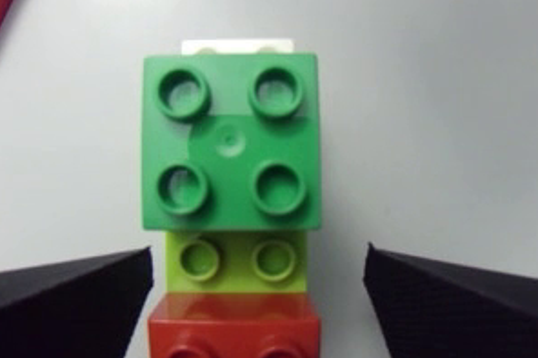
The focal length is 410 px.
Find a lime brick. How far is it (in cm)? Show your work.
Position in the image: (220, 262)
Edge pixels: (166, 261), (306, 261)
Size in the image = 306 - 166 = 140 px
Real size ~ 3.0 cm
Depth = focal length * real size / size in the image = 410 * 3.0 / 140 = 8.8 cm
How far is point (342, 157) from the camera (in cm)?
14.7
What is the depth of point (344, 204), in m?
0.146
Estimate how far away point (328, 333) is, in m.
0.143
